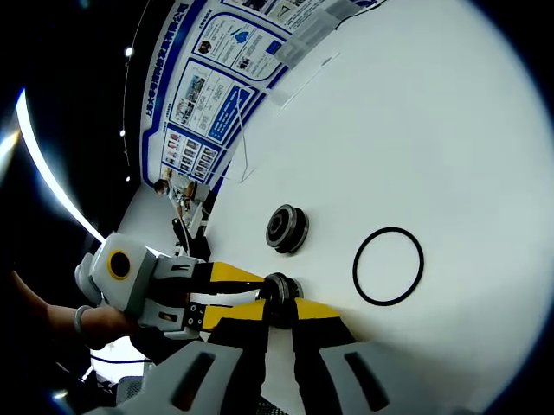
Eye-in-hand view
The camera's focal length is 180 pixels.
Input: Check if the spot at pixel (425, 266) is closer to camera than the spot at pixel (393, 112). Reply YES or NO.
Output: YES
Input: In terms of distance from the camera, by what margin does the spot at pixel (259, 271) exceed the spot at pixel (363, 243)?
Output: roughly 9.6 cm
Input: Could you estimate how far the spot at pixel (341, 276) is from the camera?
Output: roughly 10.6 cm
